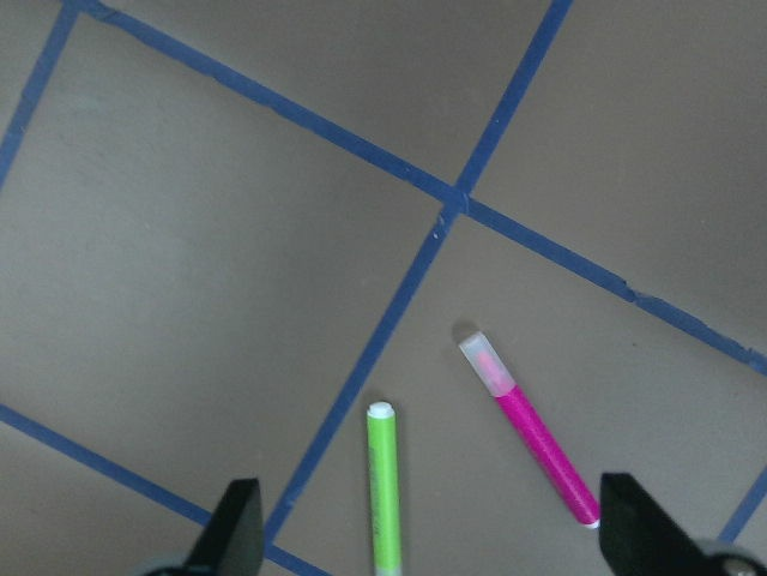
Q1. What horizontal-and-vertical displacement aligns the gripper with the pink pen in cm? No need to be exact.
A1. right: 4 / up: 1

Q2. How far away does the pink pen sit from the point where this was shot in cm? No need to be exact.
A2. 31

